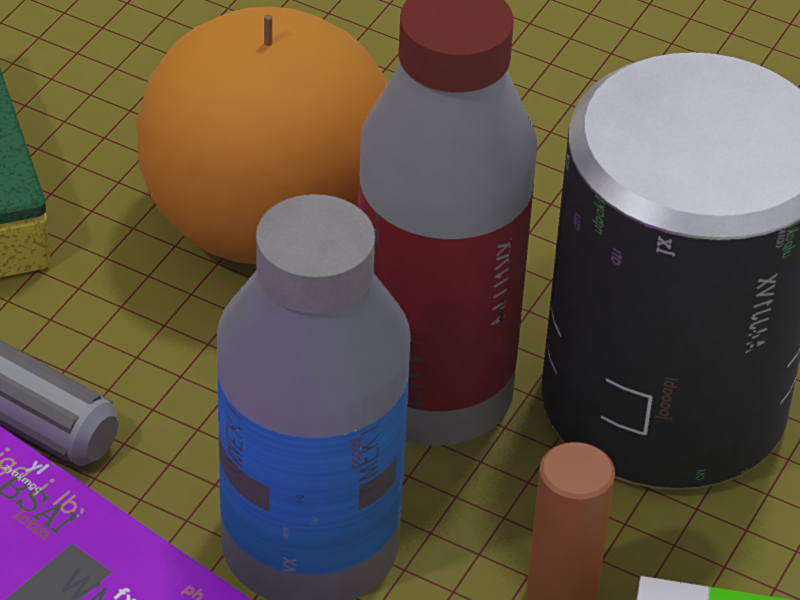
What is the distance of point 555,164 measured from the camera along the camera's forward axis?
2.882ft

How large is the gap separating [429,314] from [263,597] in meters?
0.092

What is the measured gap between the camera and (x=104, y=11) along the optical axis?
0.925 m

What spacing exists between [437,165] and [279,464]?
0.090 metres

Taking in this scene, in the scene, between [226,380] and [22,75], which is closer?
[226,380]

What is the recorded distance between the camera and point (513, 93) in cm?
72.2

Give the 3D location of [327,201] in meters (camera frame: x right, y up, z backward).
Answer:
(-0.019, 0.025, -0.688)

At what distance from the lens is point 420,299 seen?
2.454 feet

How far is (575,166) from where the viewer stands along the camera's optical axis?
0.723 metres

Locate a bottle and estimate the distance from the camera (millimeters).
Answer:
[452, 211], 723 millimeters

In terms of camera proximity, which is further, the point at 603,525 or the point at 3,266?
the point at 3,266

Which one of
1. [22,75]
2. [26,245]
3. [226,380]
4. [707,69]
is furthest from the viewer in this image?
[22,75]

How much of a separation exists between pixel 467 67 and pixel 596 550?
0.136 metres

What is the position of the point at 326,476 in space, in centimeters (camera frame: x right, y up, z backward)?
(-1.9, -4.7, -70.7)

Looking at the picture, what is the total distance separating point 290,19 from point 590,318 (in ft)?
0.466

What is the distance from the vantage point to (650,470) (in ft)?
2.531

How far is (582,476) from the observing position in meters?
0.712

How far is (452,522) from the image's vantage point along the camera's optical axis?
770mm
